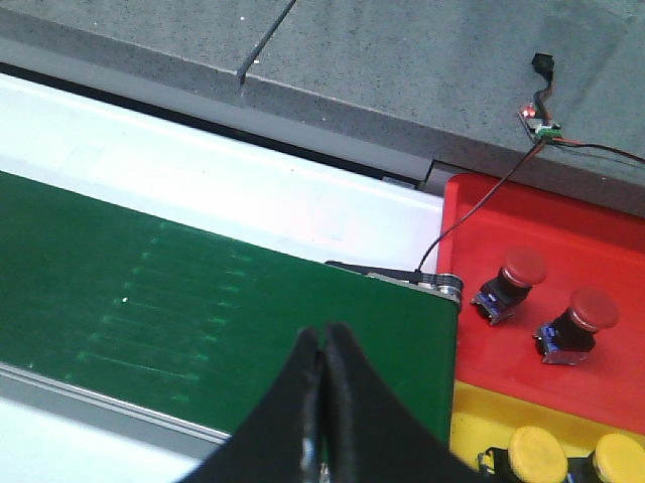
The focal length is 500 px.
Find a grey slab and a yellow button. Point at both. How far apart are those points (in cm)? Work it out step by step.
Grey slab: pixel (421, 79), depth ~ 55.7 cm
Yellow button: pixel (536, 455), depth ~ 31.9 cm
Offset across the image ~ 31.2 cm
Depth offset = 55.7 - 31.9 = 23.8 cm
Distance = sqrt(offset across the image**2 + depth offset**2) = sqrt(31.2**2 + 23.8**2) = 39.2 cm
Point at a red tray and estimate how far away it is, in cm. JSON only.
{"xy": [592, 246], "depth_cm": 55.3}
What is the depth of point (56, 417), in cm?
36.7
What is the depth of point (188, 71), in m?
0.531
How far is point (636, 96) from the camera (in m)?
0.603
